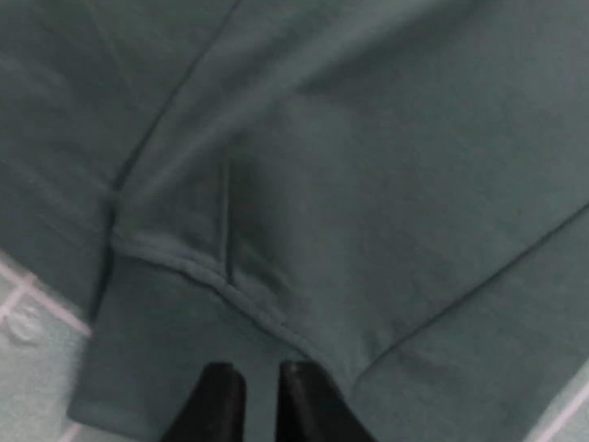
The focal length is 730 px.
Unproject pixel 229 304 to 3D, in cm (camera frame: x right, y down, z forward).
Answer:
(-2.0, 2.5, 22.1)

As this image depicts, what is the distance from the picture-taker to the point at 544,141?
228 millimetres

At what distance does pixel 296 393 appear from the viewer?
102 millimetres

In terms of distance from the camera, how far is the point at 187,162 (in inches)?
8.53

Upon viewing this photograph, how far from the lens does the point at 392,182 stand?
22.4cm

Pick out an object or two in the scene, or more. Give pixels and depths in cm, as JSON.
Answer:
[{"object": "ribbed sleeve cuff", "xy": [145, 337], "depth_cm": 21.9}]

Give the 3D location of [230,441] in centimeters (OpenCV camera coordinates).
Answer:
(-0.8, 2.7, 8.9)

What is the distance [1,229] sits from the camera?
0.212 m

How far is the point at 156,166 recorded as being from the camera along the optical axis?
216 mm

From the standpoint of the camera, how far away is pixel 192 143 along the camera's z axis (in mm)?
217

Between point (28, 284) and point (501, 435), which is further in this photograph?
point (501, 435)

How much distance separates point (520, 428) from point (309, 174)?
105mm

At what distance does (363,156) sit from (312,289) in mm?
43

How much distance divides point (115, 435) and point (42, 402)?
0.080ft

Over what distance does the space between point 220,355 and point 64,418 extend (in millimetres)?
51

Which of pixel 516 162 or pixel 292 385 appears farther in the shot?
pixel 516 162

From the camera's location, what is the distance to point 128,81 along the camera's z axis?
8.41 inches
